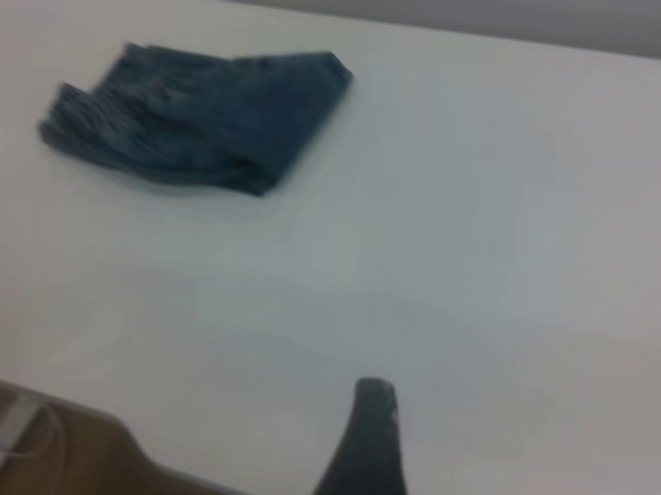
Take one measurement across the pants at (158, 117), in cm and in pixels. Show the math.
True span ~ 28.9 cm
Edge pixels: (47, 113), (322, 125)
Span in pixels = sqrt((322 - 47)**2 + (125 - 113)**2) = 275 px
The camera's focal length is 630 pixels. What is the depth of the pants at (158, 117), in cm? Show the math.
Distance from the camera = focal length * true span / span in pixels = 630 * 28.9 / 275 = 66.2 cm
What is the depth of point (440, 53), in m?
0.733
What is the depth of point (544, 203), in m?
0.580
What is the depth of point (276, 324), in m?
0.522
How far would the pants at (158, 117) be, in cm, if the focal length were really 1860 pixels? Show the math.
Distance from the camera = focal length * true span / span in pixels = 1860 * 28.9 / 275 = 195.5 cm
